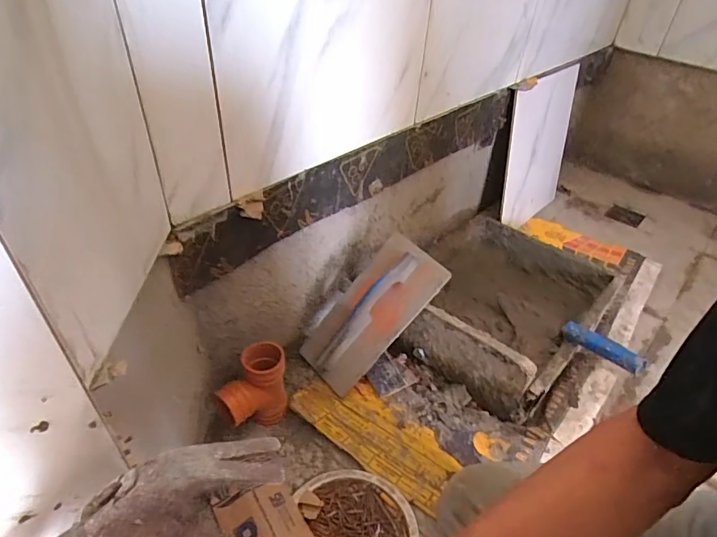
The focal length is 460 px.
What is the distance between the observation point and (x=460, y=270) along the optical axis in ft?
3.50

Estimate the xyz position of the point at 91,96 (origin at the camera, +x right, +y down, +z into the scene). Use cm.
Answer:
(-21.9, -13.9, 40.5)

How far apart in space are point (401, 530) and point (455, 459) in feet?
0.53

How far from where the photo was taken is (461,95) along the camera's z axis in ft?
3.06

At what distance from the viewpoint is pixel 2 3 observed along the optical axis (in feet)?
0.97

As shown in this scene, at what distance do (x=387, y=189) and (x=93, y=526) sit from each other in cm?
74.9

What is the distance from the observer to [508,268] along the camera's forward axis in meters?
1.09

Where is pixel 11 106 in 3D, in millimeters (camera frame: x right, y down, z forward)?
(-211, -96, 300)

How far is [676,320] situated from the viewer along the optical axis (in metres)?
1.04

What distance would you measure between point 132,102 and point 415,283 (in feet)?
1.66

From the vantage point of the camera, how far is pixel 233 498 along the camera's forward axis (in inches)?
25.88

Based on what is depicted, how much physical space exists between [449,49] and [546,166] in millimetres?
681

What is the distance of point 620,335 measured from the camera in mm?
1021

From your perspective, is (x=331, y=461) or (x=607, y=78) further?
(x=607, y=78)

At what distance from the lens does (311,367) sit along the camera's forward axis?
2.867 feet

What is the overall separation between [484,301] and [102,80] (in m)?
0.80

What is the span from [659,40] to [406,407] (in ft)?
4.43

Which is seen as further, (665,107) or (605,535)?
(665,107)

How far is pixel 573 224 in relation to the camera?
139.9 centimetres

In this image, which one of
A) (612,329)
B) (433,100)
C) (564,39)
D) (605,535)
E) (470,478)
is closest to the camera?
(605,535)

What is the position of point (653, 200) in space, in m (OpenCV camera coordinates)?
(0.959, -0.214, 1.493)

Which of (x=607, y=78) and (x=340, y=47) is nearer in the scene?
(x=340, y=47)

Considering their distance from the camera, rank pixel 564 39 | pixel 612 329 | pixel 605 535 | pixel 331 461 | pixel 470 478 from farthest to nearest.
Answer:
pixel 564 39, pixel 612 329, pixel 331 461, pixel 470 478, pixel 605 535
